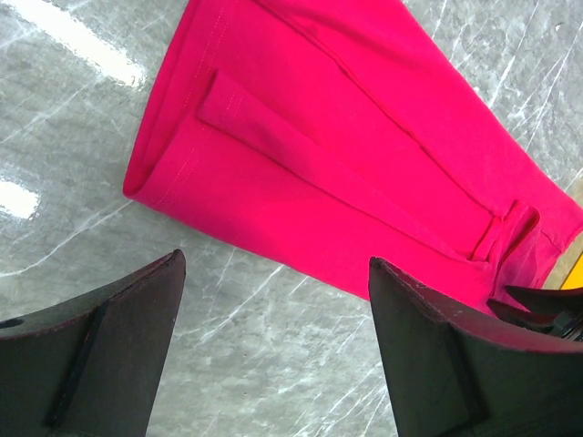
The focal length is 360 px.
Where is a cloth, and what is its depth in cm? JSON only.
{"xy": [312, 134], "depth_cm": 29.2}
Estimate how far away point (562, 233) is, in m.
0.552
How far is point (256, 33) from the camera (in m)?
0.249
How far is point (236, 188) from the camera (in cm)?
27.1
